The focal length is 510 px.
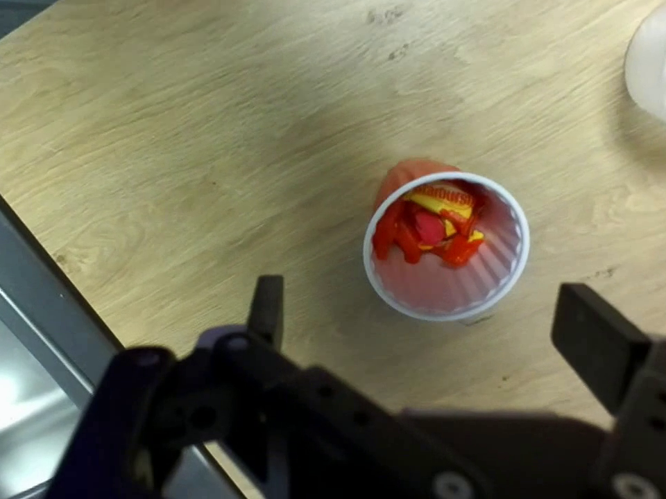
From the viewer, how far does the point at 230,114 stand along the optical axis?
0.39 meters

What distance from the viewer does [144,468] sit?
0.274 feet

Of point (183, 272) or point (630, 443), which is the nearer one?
point (630, 443)

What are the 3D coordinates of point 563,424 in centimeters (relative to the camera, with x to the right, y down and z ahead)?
(4.3, 3.2, 9.6)

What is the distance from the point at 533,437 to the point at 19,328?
19.89 inches

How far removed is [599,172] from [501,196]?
6.20 inches

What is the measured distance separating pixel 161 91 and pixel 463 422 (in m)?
0.36

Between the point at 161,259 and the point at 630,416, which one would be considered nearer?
the point at 630,416

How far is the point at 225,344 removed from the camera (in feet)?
0.38

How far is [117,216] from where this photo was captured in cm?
42.3

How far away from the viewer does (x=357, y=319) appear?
465mm

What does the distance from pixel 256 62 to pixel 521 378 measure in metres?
0.37

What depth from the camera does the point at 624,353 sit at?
0.13m

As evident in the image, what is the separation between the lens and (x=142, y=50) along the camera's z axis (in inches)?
14.64

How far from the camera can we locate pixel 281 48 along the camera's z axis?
373 mm

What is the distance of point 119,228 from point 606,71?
40.2 cm

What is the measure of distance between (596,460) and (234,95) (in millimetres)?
361

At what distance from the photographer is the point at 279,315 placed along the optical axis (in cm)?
14.0

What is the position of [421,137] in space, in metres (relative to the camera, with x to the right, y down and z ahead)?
(0.069, -0.087, 0.400)

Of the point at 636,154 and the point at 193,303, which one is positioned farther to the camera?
the point at 193,303

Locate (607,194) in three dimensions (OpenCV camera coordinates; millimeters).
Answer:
(220, -44, 419)

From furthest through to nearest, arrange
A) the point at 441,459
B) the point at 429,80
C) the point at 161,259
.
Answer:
the point at 161,259 → the point at 429,80 → the point at 441,459

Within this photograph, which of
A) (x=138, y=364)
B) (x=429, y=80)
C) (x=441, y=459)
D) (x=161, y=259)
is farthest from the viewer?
(x=161, y=259)
